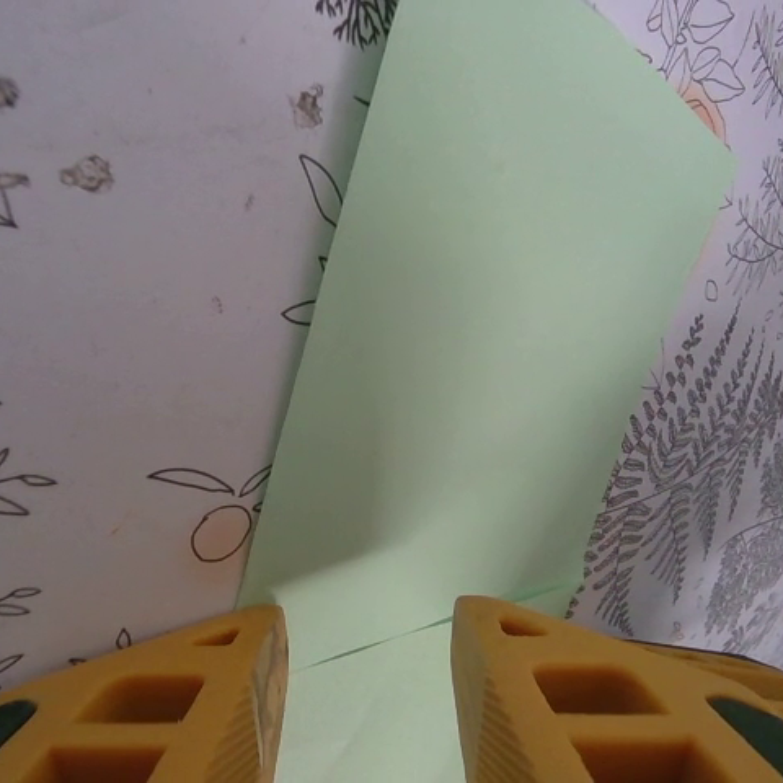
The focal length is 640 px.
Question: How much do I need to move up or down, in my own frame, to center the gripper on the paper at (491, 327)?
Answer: Should be 36 millimetres up.

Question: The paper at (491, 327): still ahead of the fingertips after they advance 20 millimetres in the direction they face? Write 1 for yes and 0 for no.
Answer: 1

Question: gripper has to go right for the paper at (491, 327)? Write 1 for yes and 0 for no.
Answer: 1

